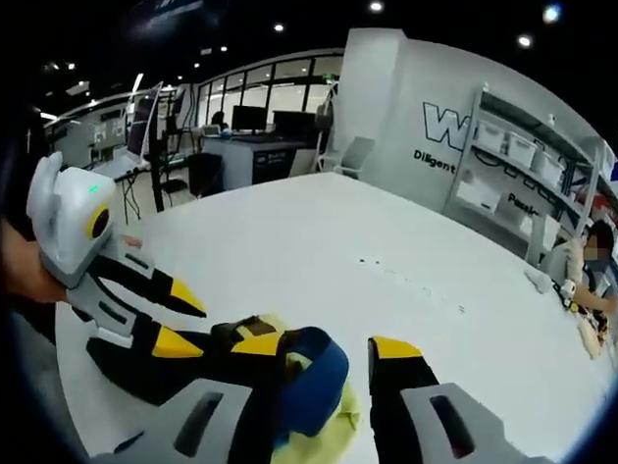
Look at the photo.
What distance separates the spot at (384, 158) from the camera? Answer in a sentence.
That's 2.35 m.
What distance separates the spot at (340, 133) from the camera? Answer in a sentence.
That's 2.28 m.
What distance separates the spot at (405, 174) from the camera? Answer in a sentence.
That's 2.25 m.
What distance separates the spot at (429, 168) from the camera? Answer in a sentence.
That's 2.05 m.
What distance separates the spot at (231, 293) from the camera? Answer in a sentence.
That's 0.28 m.
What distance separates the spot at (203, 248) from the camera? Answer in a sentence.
That's 0.36 m.
